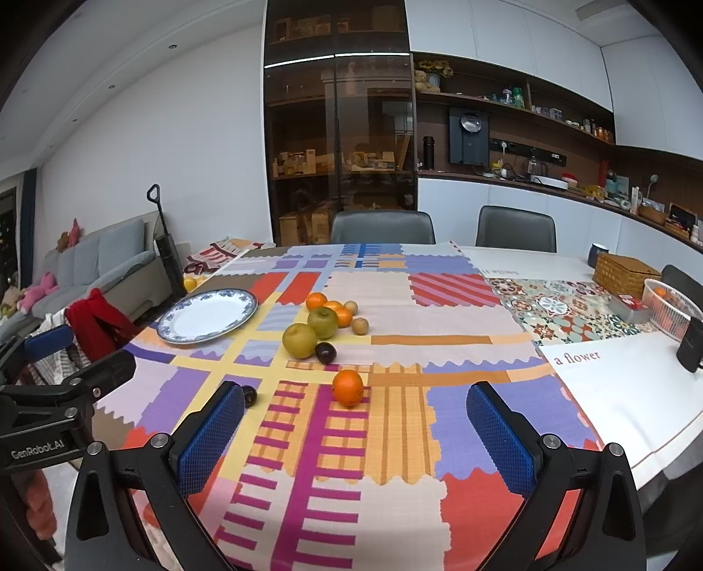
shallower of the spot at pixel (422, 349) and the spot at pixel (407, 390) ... the spot at pixel (407, 390)
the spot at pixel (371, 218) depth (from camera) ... 0.943 meters
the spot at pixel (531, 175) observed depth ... 1.339 meters
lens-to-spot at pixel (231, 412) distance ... 0.093 meters
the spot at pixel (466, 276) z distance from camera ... 0.630 meters
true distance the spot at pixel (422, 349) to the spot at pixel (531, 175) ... 1.664 meters
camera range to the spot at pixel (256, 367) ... 0.362 meters
